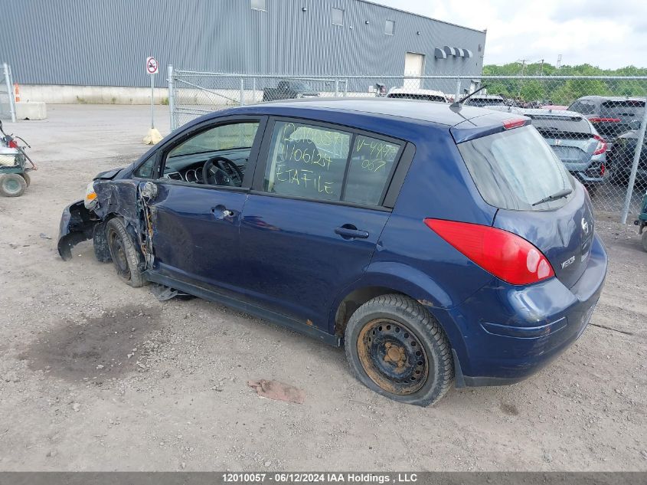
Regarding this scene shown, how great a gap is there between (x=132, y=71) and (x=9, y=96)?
1283cm

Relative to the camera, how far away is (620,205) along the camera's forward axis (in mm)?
8727

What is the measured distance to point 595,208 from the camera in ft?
27.8

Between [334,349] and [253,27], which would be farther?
[253,27]

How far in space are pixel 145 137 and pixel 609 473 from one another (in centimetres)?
1437

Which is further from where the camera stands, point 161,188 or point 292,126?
point 161,188

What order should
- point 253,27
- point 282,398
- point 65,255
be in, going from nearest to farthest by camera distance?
1. point 282,398
2. point 65,255
3. point 253,27

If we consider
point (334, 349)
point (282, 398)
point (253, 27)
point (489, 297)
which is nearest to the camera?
point (489, 297)

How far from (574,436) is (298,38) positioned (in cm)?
3465

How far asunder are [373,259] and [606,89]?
11729 millimetres

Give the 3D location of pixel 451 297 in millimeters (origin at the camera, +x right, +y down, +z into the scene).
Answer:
(695, 300, 2783)

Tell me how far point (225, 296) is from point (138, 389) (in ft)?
3.09

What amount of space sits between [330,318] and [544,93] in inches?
417

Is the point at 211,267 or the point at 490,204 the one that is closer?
the point at 490,204

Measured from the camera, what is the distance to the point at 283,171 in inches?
138

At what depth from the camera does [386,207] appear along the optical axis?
299cm

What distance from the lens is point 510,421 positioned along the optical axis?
121 inches

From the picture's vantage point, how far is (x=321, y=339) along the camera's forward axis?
11.5 feet

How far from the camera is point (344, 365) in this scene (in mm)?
3658

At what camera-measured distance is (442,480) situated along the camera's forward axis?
261 centimetres

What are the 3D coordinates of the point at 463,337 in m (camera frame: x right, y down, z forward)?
(0.77, 0.52, 2.81)

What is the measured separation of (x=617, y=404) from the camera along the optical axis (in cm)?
322

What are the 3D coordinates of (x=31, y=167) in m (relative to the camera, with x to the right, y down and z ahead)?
(-4.88, -1.26, 8.57)
